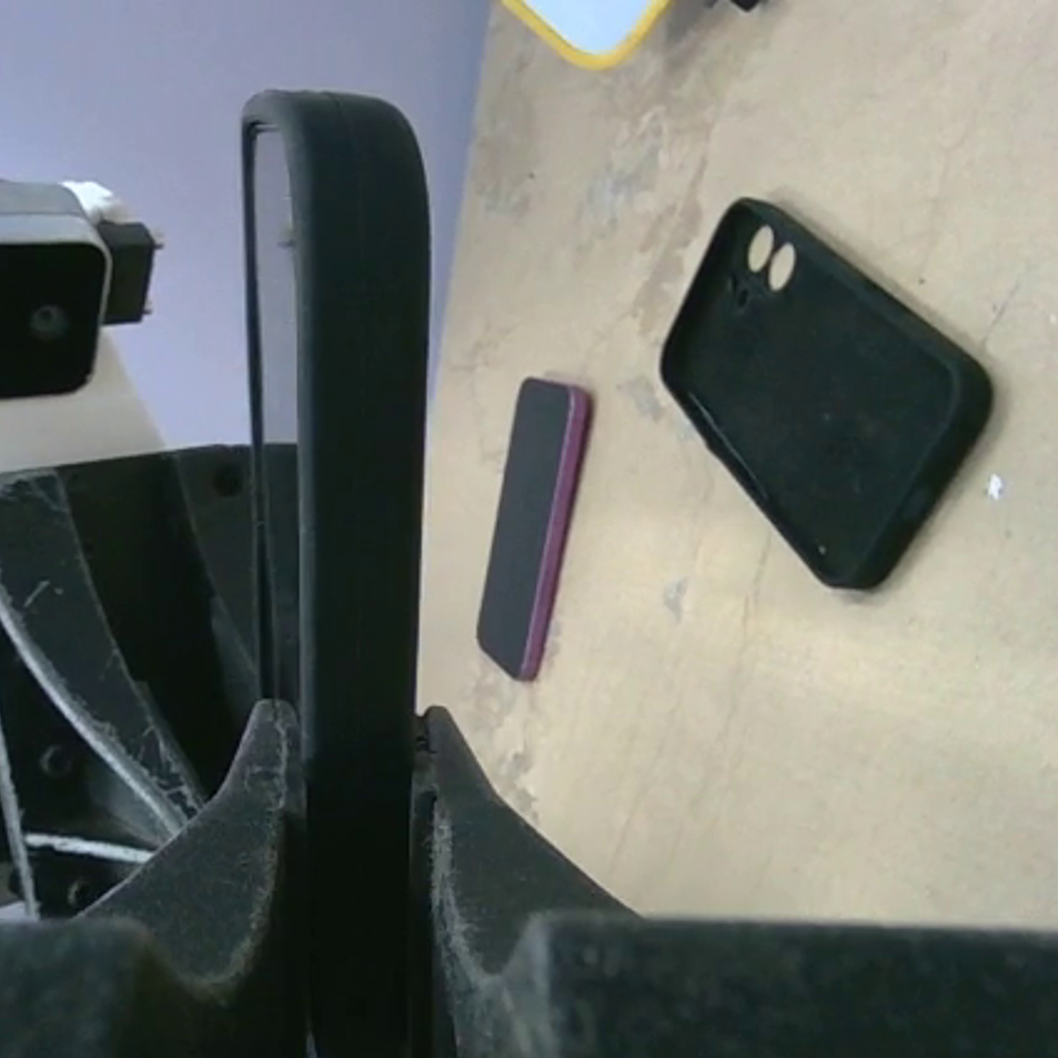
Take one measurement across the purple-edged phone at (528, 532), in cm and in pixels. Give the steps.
Real size ≈ 14.6 cm
Edges: (503, 668), (558, 381)
Apparent size = √((558 − 503)² + (668 − 381)²) = 292 px
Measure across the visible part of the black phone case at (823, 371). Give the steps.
Real size ≈ 7.9 cm
Edges: (739, 481), (886, 292)
Apparent size = √((886 − 739)² + (481 − 292)²) = 239 px
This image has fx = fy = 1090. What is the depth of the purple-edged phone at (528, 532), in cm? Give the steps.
Distance = focal length × real size ÷ apparent size = 1090 × 14.6 ÷ 292 = 54.5 cm
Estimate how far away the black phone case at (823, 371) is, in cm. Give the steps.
Distance = focal length × real size ÷ apparent size = 1090 × 7.9 ÷ 239 = 36.0 cm
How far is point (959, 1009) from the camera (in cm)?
3.3
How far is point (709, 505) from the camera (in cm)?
40.6
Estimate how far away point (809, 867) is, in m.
0.336
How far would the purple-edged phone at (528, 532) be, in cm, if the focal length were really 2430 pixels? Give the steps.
Distance = focal length × real size ÷ apparent size = 2430 × 14.6 ÷ 292 = 121.5 cm
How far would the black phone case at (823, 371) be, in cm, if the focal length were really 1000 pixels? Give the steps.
Distance = focal length × real size ÷ apparent size = 1000 × 7.9 ÷ 239 = 33.1 cm
